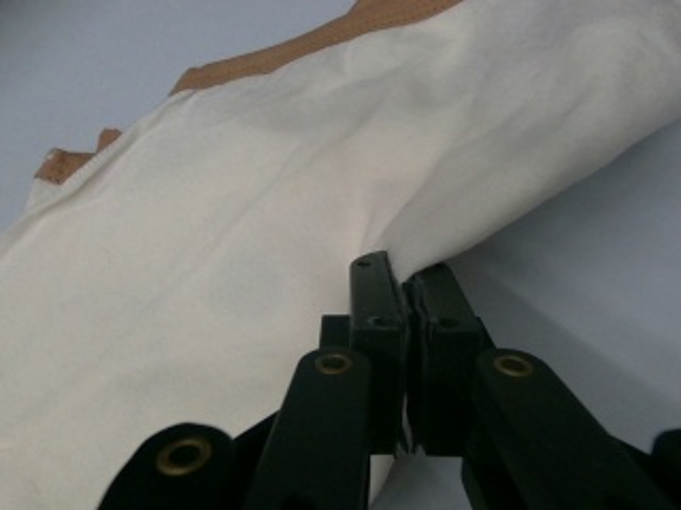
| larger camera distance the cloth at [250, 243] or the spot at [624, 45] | The cloth at [250, 243]. |
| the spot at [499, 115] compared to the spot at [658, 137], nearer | The spot at [499, 115]. |
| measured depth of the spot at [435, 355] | 7 cm. |
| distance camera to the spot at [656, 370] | 11 cm. |
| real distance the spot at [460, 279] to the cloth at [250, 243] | 6 cm. |
